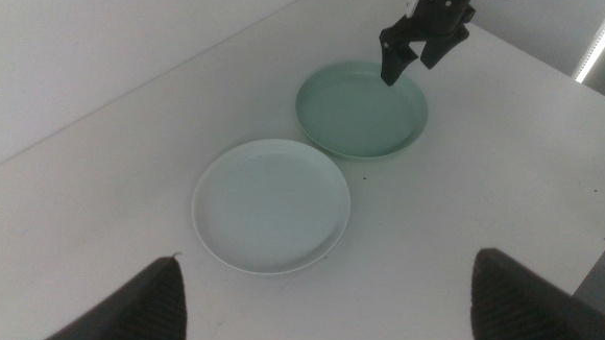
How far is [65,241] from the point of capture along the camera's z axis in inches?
21.96

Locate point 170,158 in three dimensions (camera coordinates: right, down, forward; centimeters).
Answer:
(-17.3, -1.6, 62.5)

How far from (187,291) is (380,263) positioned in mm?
214

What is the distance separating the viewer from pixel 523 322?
0.299ft

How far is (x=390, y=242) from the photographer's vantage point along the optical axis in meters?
0.545

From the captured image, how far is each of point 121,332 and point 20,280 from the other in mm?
533

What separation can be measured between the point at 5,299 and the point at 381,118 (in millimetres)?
496

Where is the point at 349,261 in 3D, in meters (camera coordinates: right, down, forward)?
(0.054, 0.103, 0.532)

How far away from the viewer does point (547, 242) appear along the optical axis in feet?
1.770

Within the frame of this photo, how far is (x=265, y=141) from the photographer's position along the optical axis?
61.0 centimetres

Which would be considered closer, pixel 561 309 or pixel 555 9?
pixel 561 309

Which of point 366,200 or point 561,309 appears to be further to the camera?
point 366,200

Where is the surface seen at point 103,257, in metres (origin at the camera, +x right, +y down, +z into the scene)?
(-0.225, 0.099, 0.544)

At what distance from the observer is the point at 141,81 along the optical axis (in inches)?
27.58

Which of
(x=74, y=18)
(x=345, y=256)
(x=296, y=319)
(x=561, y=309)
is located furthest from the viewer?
(x=74, y=18)

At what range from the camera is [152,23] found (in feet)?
2.147

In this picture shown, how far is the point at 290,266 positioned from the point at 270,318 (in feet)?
0.193

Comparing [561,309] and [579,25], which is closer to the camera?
[561,309]

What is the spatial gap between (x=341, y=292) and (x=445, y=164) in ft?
0.731

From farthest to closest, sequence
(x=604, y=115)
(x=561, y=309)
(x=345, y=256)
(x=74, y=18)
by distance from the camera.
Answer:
1. (x=604, y=115)
2. (x=74, y=18)
3. (x=345, y=256)
4. (x=561, y=309)

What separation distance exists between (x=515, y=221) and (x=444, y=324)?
6.31 inches

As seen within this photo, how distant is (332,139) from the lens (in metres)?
0.633

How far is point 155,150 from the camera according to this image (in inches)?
24.90
